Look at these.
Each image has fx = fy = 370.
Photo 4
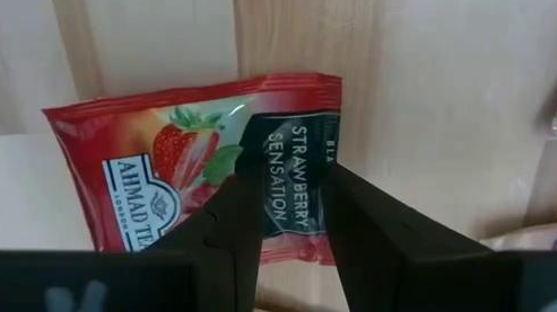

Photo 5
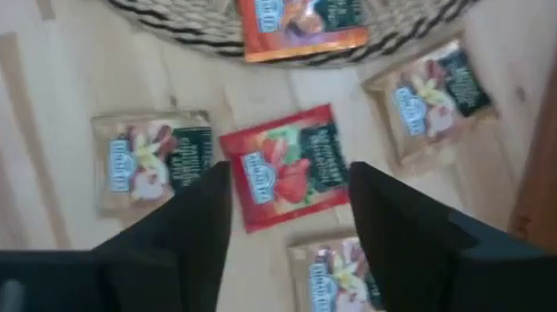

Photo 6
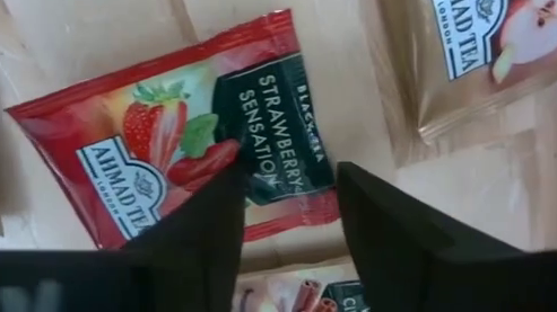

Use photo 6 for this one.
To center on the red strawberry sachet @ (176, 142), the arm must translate left.
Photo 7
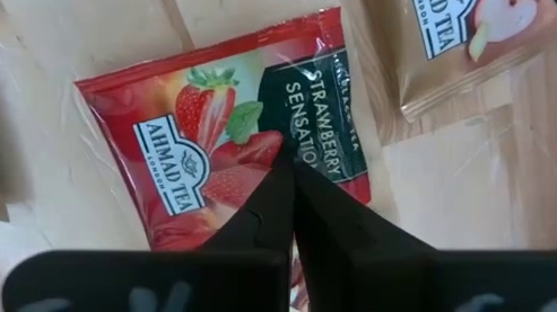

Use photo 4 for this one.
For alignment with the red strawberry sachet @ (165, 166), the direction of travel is left.
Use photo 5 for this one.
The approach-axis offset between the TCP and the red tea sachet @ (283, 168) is 11 centimeters.
